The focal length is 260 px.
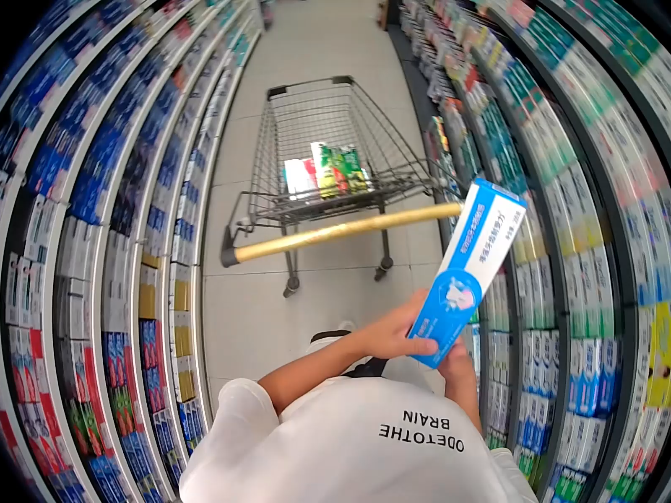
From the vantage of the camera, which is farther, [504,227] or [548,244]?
[548,244]

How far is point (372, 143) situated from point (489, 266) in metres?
0.85

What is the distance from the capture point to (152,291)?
37.56 inches

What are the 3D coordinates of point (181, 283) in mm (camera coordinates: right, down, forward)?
(-815, 159, 1175)

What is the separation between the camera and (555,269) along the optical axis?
1.873ft

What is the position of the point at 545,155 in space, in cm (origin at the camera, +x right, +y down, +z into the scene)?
(64.6, -31.1, 56.1)

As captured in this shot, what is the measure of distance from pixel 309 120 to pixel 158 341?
1.27 m

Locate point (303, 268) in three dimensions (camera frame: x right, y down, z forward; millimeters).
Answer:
(-171, 89, 1387)

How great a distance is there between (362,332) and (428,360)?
97 mm

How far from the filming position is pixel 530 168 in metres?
0.65

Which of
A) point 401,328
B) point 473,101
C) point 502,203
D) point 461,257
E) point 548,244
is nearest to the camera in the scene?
point 502,203

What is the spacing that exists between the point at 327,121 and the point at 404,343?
112.3 centimetres

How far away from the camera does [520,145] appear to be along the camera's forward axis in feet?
2.21

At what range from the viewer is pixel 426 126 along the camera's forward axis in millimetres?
1478

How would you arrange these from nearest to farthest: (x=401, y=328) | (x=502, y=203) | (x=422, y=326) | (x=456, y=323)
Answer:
1. (x=502, y=203)
2. (x=456, y=323)
3. (x=422, y=326)
4. (x=401, y=328)

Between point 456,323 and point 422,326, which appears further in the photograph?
point 422,326

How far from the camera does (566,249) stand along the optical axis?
20.38 inches

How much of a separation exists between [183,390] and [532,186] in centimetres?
172.7

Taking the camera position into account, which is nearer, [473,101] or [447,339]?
[447,339]

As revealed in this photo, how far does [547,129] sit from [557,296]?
0.52 meters

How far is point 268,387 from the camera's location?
330mm

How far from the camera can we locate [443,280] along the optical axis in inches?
9.27

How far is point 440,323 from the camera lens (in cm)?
25.6
